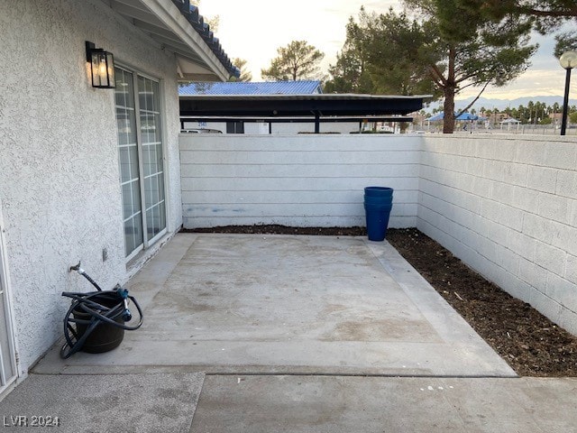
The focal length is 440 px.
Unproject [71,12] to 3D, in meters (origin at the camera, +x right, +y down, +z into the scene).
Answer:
(-1.82, -1.72, 3.66)

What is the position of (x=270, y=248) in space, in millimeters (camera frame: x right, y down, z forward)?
(-267, 486, 6629)

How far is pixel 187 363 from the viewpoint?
3.26 meters

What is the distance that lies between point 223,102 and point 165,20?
21.7 feet

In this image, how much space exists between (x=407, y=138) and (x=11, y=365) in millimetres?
6638

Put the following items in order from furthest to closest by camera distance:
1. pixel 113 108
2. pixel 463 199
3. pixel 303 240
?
pixel 303 240
pixel 463 199
pixel 113 108

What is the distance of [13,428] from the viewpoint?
2.52 metres

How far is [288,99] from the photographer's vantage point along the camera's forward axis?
1034 cm

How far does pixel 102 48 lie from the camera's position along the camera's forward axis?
4.29 metres

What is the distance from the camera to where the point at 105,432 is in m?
2.51

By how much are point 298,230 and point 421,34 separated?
1223 centimetres

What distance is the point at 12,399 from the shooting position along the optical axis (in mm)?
2773

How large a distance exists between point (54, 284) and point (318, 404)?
7.29 ft

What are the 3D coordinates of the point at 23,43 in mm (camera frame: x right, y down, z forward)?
(-1831, -1194, 3018)

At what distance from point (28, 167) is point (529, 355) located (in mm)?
4030

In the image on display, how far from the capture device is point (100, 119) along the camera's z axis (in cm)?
429

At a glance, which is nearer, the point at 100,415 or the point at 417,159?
the point at 100,415

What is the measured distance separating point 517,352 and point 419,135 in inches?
194

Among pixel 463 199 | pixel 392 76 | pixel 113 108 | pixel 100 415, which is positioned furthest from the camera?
pixel 392 76

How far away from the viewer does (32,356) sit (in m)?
3.15

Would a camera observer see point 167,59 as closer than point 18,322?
No

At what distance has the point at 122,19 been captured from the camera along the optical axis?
15.5ft

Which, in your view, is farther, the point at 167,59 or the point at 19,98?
the point at 167,59
